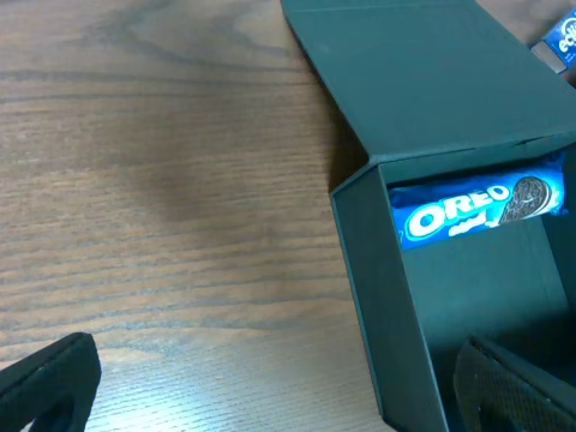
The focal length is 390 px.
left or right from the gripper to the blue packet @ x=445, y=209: Right
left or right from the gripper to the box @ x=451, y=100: Right
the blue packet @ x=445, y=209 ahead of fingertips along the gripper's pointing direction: 0.191 m
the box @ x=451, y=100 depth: 0.292 m
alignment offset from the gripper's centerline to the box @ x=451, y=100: Right 0.134 m and up 0.023 m
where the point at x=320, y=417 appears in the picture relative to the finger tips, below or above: Below
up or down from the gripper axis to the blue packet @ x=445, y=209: Down
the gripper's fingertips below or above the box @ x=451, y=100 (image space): Below
